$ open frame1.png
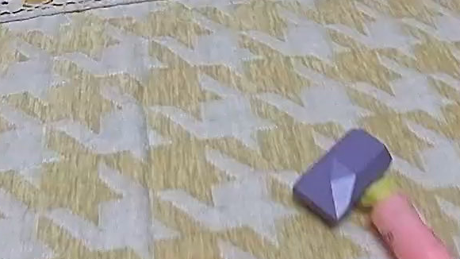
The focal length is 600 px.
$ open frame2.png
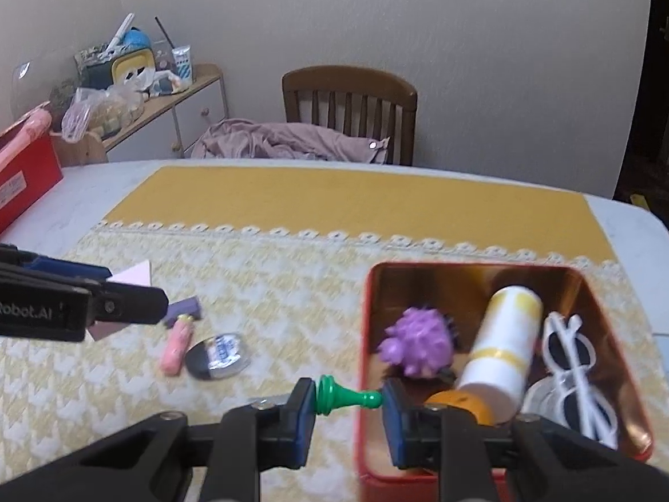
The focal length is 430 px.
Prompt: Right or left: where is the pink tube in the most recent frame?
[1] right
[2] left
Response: 2

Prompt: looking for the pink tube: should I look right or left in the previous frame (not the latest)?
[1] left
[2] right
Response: 2

